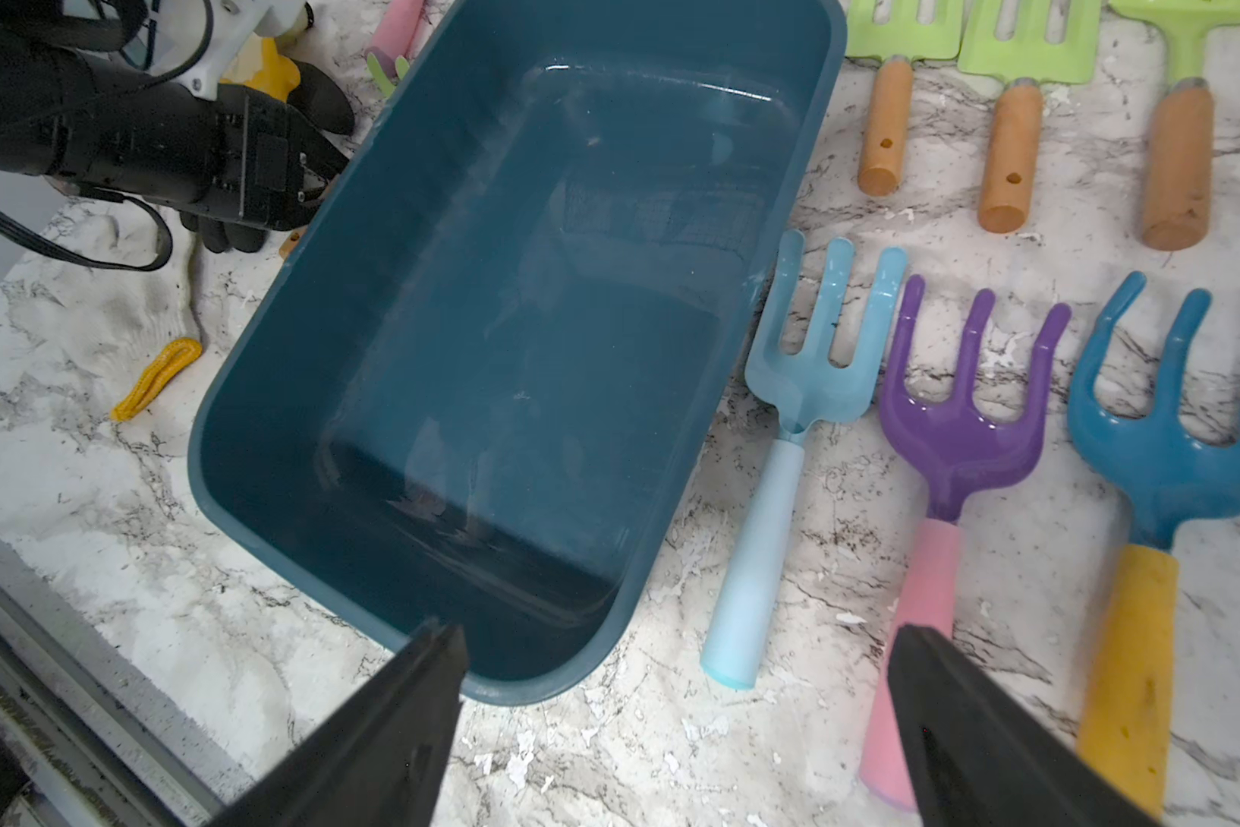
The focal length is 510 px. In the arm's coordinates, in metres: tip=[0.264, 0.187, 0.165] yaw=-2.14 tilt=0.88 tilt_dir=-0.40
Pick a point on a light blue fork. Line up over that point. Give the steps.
Light blue fork: at (813, 392)
Spot straight below the gripper: (727, 629)
Gap right in the image: about 0.046 m
Gap up in the image: about 0.102 m
Image right, in the arm's axes = (cos(yaw), sin(yaw)) = (cos(-2.14), sin(-2.14)) = (-0.539, -0.842)
Image up, in the arm's axes = (-sin(yaw), cos(yaw)) = (0.842, -0.539)
Move = gap right * image right + gap up * image up = 0.046 * (-0.539, -0.842) + 0.102 * (0.842, -0.539) = (0.061, -0.094) m
New position = tip + move = (0.264, 0.187) + (0.061, -0.094) = (0.325, 0.093) m
Length of the move = sqrt(0.061^2 + (-0.094)^2) = 0.112 m
Lined up before moving (within 0.02 m)? 0.112 >= 0.02, so no
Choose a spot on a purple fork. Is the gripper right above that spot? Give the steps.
Purple fork: at (970, 452)
Spot straight below the gripper: (727, 629)
Gap right in the image: about 0.112 m
Gap up in the image: about 0.069 m
Image right, in the arm's axes = (cos(yaw), sin(yaw)) = (cos(-2.14), sin(-2.14)) = (-0.539, -0.842)
Image up, in the arm's axes = (-sin(yaw), cos(yaw)) = (0.842, -0.539)
Move = gap right * image right + gap up * image up = 0.112 * (-0.539, -0.842) + 0.069 * (0.842, -0.539) = (-0.002, -0.131) m
New position = tip + move = (0.264, 0.187) + (-0.002, -0.131) = (0.262, 0.056) m
Length of the move = sqrt((-0.002)^2 + (-0.131)^2) = 0.131 m
Lined up (within 0.02 m)? 0.131 >= 0.02, so no
